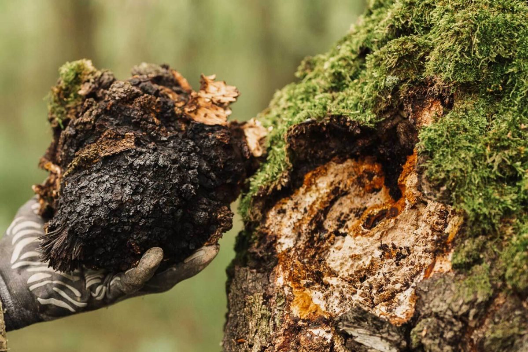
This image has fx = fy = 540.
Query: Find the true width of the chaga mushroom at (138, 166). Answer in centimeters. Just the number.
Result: 19.1
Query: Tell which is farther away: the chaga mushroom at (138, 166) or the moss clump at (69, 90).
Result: moss clump
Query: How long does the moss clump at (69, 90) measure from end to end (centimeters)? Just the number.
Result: 6.3
